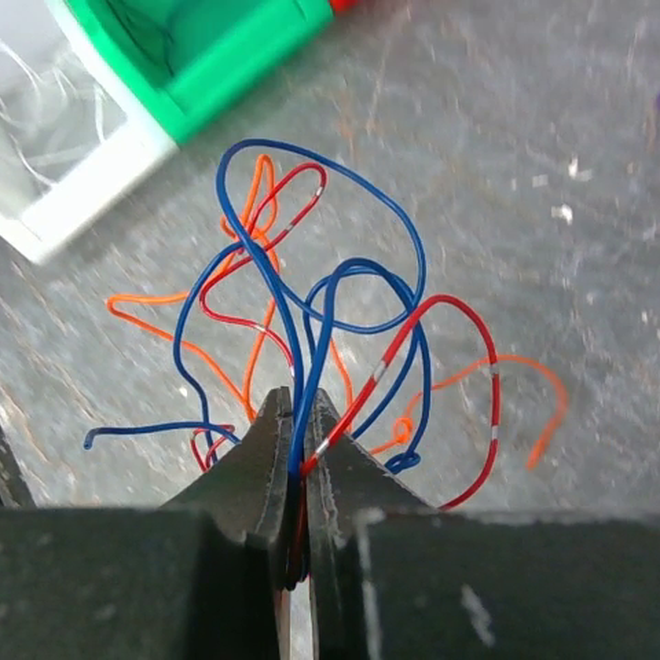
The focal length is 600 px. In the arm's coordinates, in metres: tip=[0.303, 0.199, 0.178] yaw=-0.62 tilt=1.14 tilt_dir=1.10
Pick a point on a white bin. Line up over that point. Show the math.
White bin: pixel (47, 140)
Spot straight below the gripper: (403, 437)
Error right in the image ≈ -0.249 m
Error up in the image ≈ 0.218 m
Image right, in the arm's axes = (cos(yaw), sin(yaw)) = (cos(-0.62), sin(-0.62)) = (0.814, -0.581)
Image up, in the arm's axes = (-sin(yaw), cos(yaw)) = (0.581, 0.814)
Move = error right × image right + error up × image up = -0.249 × (0.814, -0.581) + 0.218 × (0.581, 0.814) = (-0.076, 0.322) m
New position = tip + move = (0.303, 0.199) + (-0.076, 0.322) = (0.227, 0.521) m
Length of the move = √((-0.076)² + 0.322²) = 0.331 m
Already lined up (within 0.02 m)? 0.331 ≥ 0.02, so no
